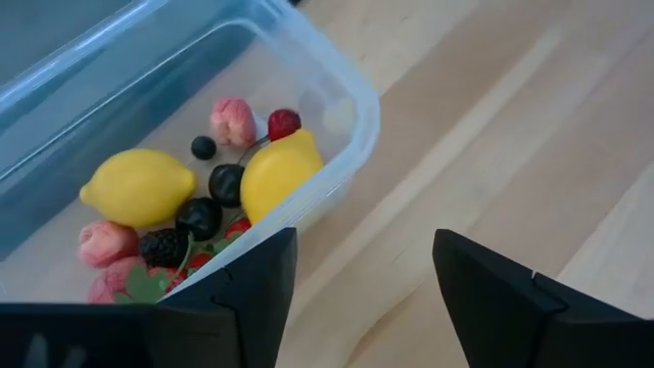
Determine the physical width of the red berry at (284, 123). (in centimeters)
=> about 1.9 centimeters
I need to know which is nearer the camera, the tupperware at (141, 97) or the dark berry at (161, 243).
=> the dark berry
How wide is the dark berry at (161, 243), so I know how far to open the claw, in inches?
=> about 1.1 inches
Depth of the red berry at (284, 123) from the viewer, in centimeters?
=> about 19.1 centimeters
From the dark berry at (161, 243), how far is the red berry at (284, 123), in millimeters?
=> about 95 millimeters
